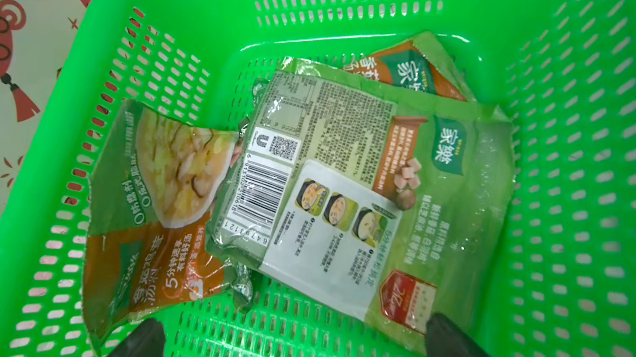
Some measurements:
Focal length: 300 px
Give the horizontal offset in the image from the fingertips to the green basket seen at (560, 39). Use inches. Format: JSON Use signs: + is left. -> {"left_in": -4.6}
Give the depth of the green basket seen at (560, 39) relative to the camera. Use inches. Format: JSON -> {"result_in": 5.1}
